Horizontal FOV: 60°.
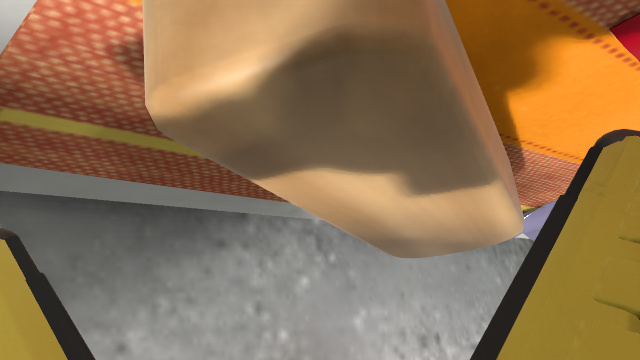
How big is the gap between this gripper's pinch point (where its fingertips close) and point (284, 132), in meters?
0.02

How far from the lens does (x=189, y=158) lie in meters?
0.24

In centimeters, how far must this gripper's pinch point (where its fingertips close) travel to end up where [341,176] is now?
4.1

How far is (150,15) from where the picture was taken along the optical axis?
11.1 centimetres

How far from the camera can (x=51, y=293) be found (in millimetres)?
93

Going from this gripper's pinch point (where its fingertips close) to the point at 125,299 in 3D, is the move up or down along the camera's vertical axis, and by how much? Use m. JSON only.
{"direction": "down", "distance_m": 0.056}

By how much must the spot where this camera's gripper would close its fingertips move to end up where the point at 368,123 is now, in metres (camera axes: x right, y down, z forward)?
(0.014, -0.025, 0.005)

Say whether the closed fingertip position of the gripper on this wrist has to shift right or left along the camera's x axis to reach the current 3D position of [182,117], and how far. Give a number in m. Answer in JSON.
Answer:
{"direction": "left", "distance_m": 0.024}

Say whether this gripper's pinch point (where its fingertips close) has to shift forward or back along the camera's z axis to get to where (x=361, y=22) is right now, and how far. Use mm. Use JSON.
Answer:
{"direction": "back", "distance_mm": 26}

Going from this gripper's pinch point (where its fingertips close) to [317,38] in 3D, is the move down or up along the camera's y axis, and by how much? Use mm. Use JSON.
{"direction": "up", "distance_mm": 36}

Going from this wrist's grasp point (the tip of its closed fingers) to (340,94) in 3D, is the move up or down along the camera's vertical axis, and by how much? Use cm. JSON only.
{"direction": "up", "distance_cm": 2.9}

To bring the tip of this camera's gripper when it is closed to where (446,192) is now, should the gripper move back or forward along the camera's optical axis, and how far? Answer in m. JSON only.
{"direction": "forward", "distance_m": 0.067}

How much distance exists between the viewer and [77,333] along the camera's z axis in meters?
0.08

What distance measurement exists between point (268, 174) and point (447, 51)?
0.06 meters

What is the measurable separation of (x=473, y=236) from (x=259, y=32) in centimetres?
19.6

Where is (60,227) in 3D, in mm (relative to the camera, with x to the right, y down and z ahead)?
(-143, 26, 304)

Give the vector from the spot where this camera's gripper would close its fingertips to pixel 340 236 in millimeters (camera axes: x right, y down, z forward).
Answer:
(19, 33, 324)

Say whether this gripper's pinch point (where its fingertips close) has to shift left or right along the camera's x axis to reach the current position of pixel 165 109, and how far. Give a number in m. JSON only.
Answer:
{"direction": "left", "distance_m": 0.027}

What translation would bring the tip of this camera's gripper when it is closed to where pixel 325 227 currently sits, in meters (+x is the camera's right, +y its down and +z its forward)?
(0.007, 0.025, 0.317)

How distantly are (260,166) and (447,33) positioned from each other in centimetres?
5.5
